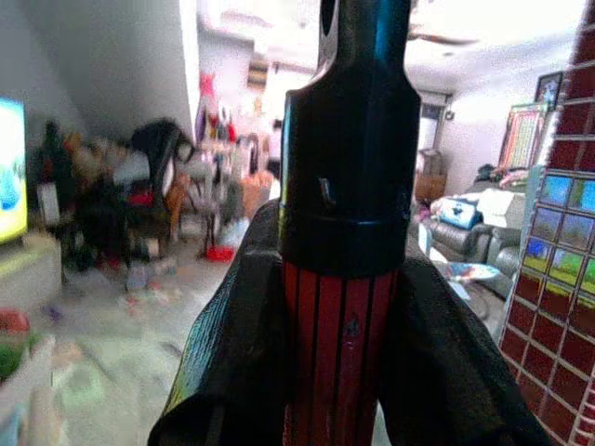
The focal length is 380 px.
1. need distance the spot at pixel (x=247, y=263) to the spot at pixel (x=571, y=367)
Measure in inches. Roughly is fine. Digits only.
24
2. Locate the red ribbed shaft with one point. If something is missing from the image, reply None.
(x=338, y=353)
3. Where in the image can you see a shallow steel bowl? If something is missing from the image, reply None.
None
